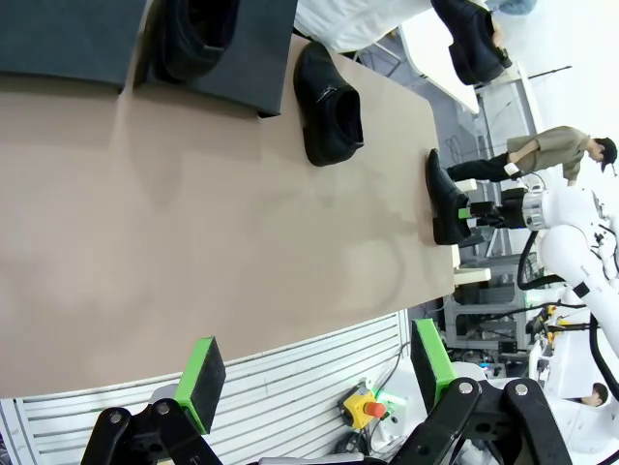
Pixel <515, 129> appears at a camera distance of 375.3 cm.
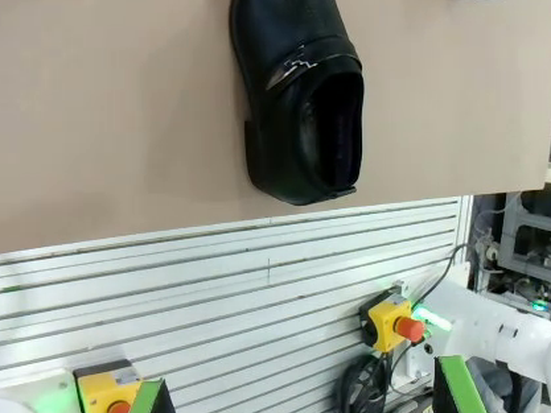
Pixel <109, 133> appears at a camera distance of 36.7 cm.
